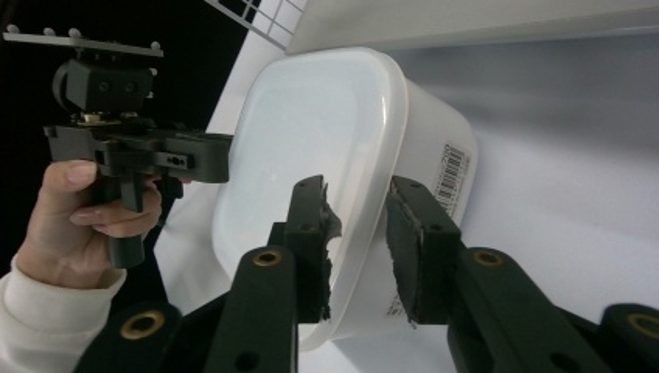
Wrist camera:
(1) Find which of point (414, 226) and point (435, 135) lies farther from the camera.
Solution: point (435, 135)
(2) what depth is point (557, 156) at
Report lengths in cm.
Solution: 13.0
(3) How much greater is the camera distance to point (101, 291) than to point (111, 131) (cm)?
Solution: 6.4
